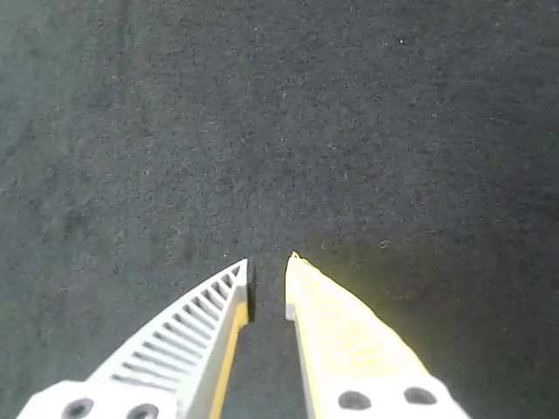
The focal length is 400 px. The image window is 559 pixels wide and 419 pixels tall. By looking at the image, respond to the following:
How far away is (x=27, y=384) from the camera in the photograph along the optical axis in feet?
0.541

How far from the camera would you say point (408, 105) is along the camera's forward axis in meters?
0.176

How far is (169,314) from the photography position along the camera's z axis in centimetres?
10.0

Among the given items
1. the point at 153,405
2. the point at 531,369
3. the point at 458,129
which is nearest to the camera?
the point at 153,405

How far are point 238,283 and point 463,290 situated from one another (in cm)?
8.9

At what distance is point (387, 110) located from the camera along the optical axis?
177 millimetres

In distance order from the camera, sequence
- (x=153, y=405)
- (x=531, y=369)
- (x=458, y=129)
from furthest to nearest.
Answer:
1. (x=458, y=129)
2. (x=531, y=369)
3. (x=153, y=405)

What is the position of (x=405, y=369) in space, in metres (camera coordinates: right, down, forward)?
(0.028, 0.034, 0.082)

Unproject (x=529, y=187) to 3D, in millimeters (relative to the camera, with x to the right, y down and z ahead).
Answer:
(102, -7, 157)

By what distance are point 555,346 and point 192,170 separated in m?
0.157

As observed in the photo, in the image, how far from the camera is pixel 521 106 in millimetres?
168

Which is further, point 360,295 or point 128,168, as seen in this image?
point 128,168

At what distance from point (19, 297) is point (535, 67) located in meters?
0.248

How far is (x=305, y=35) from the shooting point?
196 millimetres

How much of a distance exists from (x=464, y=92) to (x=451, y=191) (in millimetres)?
46

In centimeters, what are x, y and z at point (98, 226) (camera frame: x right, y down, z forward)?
(-7.8, 1.0, 18.2)

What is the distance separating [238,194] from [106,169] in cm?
6.7

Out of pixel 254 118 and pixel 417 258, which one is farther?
pixel 254 118

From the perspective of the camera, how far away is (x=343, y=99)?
0.596ft

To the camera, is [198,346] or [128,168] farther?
[128,168]

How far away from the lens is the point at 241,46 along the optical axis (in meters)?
0.200

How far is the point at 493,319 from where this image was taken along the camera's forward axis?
145 mm

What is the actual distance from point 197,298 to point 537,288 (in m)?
0.124
